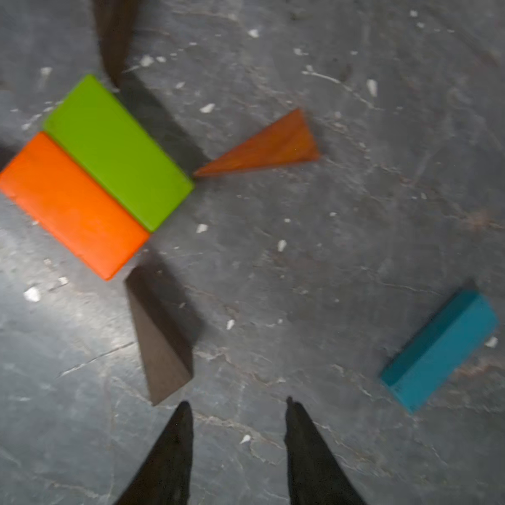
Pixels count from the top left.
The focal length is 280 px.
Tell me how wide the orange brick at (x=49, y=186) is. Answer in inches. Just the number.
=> 1.1
